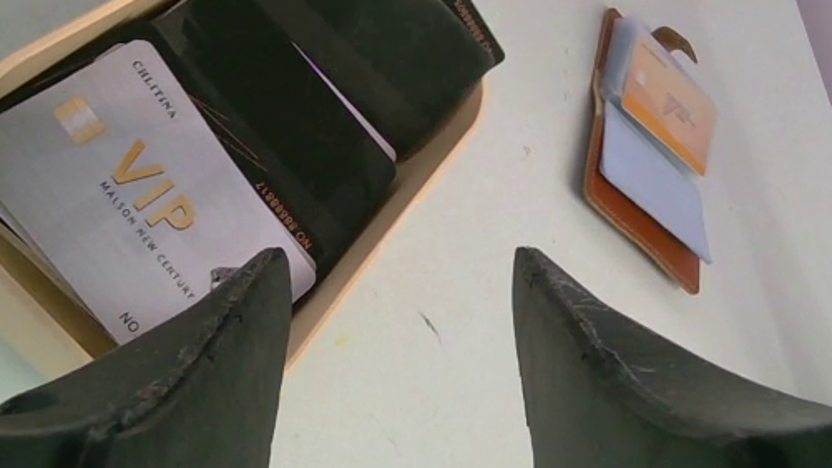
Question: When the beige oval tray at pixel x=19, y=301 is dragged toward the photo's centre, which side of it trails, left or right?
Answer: left

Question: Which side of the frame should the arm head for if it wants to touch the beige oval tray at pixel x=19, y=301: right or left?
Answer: left

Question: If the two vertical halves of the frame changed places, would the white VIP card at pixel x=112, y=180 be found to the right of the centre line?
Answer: yes

